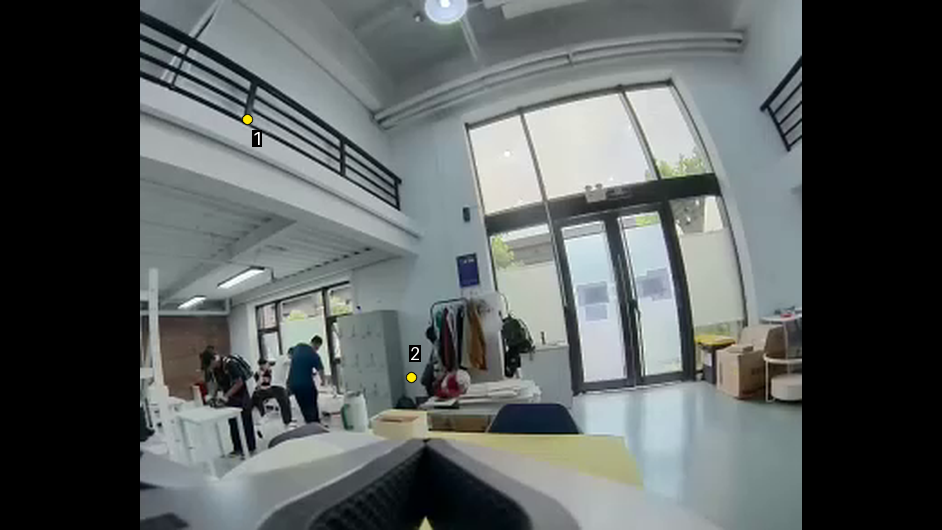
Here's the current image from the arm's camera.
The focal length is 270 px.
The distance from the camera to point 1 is 1.79 metres.
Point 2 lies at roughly 3.81 metres from the camera.
